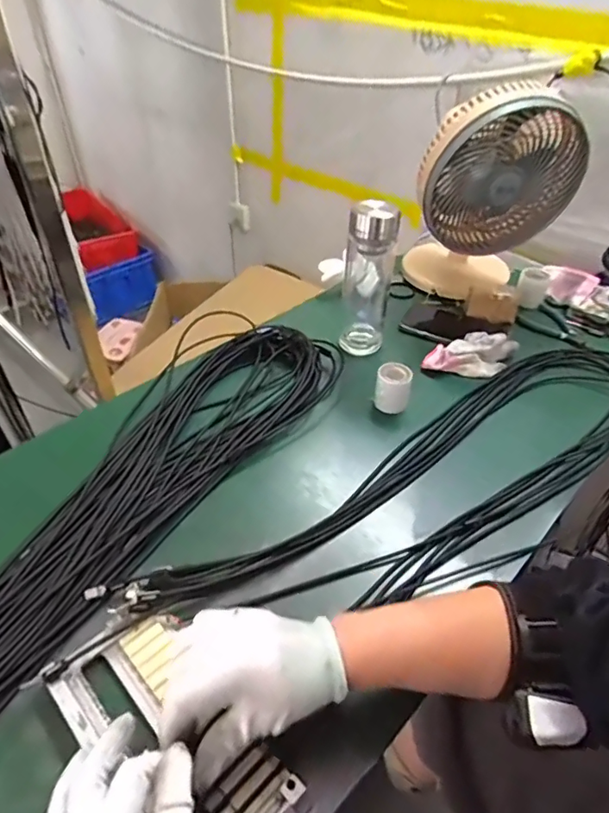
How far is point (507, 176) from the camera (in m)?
0.74
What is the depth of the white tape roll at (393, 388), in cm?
68.4
